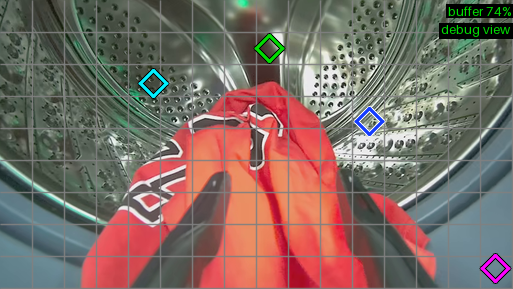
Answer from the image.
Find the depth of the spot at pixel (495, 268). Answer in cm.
11.4 centimetres
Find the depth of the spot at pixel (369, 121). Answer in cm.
40.8 centimetres
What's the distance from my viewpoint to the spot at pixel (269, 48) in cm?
37.2 centimetres
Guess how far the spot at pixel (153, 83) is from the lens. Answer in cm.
40.2 centimetres
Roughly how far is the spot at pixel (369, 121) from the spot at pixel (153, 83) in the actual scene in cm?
32.2 centimetres
